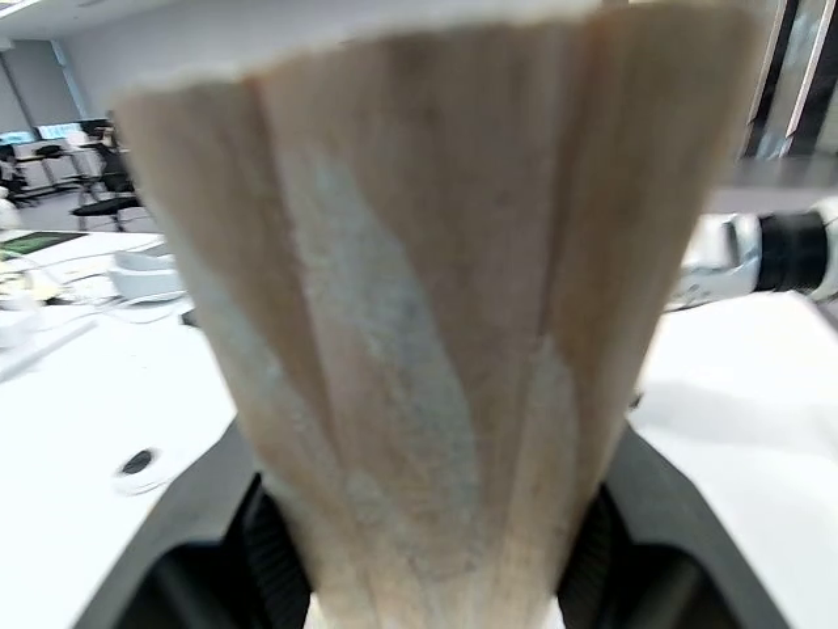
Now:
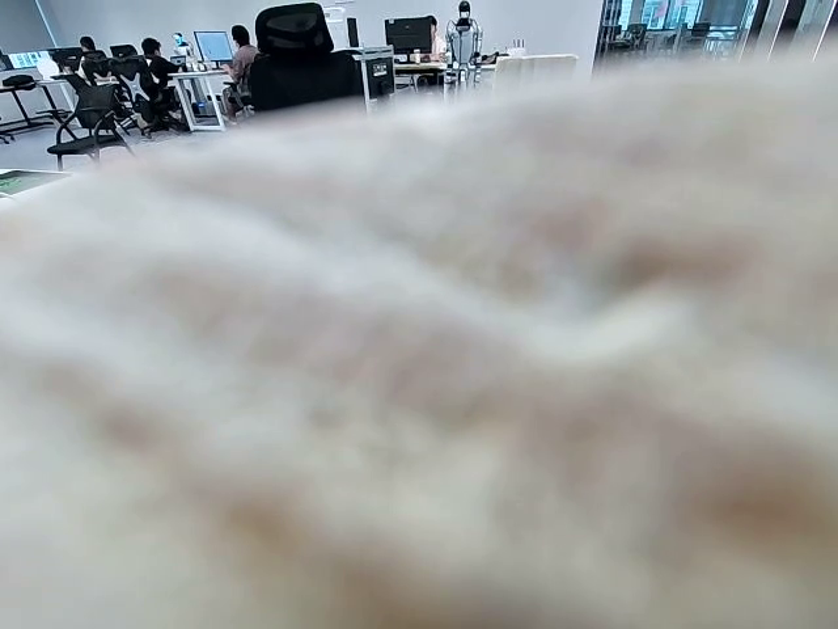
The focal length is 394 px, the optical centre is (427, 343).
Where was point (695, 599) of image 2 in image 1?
out of view
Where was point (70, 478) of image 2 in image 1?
out of view
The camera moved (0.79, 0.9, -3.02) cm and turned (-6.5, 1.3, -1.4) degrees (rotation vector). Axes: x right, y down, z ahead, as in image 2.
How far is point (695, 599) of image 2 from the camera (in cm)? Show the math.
Match in image 1: out of view, so can't triangulate
Depth by eye ≈ 4.9 cm
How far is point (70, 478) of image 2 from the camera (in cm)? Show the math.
Match in image 1: out of view, so can't triangulate
Depth by eye ≈ 6.2 cm
